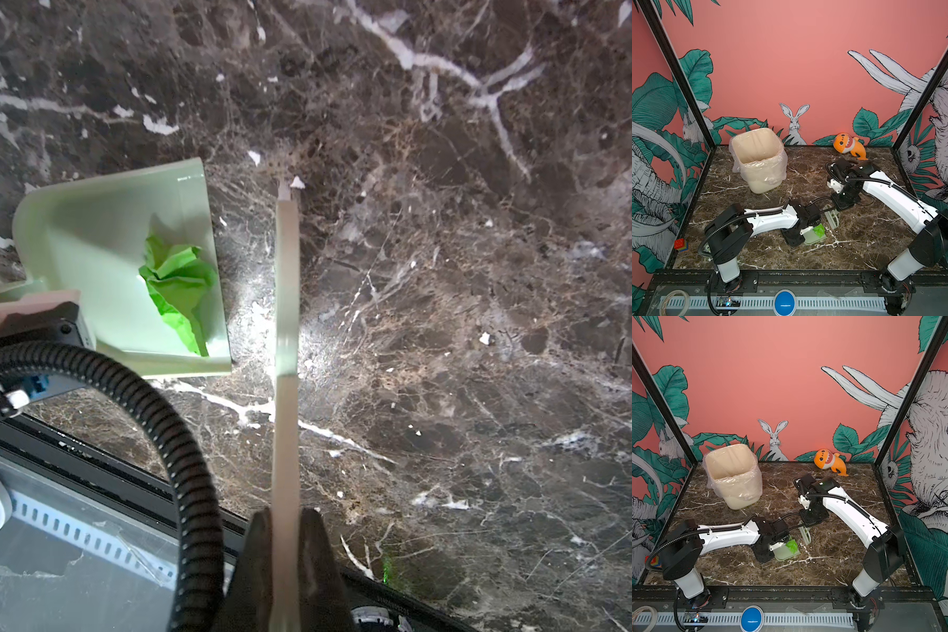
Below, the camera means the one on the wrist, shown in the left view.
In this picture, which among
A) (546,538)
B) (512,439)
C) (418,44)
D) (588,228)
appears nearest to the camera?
(418,44)

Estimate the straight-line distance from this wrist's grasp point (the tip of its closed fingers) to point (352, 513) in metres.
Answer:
0.232

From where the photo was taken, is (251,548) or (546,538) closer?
(251,548)

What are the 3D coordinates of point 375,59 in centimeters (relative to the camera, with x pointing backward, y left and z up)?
(-18.9, -2.9, 12.2)

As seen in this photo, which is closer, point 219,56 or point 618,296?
point 219,56

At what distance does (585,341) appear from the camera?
238 millimetres

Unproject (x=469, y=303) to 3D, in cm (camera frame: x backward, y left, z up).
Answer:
(-23.2, -9.3, 0.7)

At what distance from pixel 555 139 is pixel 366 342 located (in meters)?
0.143

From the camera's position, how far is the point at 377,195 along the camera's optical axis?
211 mm

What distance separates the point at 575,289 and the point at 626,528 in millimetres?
193

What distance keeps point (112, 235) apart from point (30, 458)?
0.749 ft

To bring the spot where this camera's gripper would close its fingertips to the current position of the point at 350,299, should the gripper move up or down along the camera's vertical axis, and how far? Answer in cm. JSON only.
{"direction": "up", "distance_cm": 6.2}

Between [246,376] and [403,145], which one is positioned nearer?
[403,145]

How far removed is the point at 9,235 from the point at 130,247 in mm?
87

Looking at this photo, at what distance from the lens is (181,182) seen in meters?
0.211

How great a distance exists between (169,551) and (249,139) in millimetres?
344

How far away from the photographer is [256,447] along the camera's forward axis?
278 millimetres

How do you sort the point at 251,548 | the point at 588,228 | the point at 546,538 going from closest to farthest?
1. the point at 251,548
2. the point at 588,228
3. the point at 546,538

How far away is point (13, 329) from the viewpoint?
0.441 ft

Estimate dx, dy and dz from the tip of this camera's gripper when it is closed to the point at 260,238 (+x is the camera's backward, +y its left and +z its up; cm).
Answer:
(-13.0, 2.5, 9.9)

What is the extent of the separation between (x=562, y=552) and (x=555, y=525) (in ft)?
0.095

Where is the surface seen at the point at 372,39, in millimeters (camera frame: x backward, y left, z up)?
(-186, -27, 129)

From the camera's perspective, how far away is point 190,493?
8.1 centimetres

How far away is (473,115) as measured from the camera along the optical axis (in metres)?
0.197

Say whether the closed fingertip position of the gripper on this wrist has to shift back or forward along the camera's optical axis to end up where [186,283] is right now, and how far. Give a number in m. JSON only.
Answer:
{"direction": "forward", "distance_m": 0.129}

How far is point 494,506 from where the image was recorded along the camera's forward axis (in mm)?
286

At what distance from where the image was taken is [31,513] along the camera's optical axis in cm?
31.5
